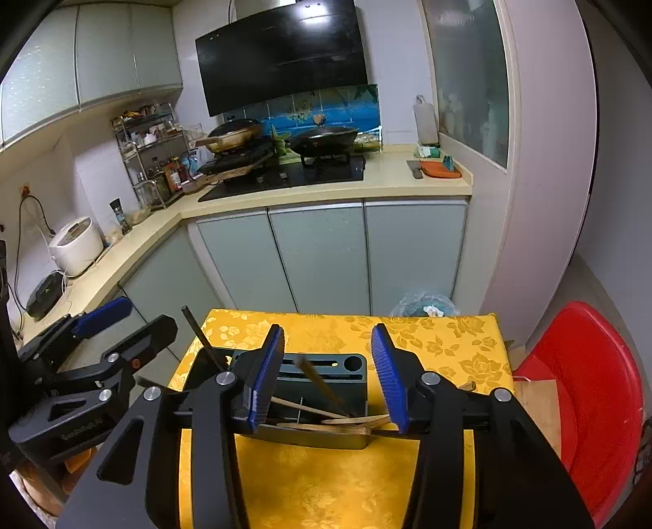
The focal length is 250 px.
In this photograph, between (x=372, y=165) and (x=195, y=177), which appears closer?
(x=372, y=165)

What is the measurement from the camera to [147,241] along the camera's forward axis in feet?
2.596

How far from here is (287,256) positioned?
103.8 cm

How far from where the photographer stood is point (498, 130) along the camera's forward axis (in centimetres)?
46.8

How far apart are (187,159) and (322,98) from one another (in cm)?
84.4

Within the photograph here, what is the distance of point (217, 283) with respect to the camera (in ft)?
4.015

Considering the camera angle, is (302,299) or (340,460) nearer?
(340,460)

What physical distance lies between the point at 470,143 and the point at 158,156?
59.87 inches

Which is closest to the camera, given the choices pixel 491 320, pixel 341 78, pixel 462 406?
pixel 462 406

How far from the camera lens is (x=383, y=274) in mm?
1019

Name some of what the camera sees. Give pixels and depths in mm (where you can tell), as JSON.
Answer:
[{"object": "blurred dark chopstick", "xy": [320, 383]}, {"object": "counter", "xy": [326, 191], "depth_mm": 835}, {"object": "red plastic stool", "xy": [591, 387]}, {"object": "lined bin", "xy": [424, 305], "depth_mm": 1033}]

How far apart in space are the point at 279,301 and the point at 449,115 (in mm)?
1191

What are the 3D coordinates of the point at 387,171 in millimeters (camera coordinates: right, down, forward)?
(246, -388, 918)

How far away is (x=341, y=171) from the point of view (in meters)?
0.966

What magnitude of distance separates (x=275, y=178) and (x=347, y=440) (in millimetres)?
1008

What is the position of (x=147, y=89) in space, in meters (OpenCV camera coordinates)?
(-0.922, -0.940, 0.789)

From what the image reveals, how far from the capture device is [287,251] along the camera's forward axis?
1021mm

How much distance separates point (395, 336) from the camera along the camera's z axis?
1.476 ft
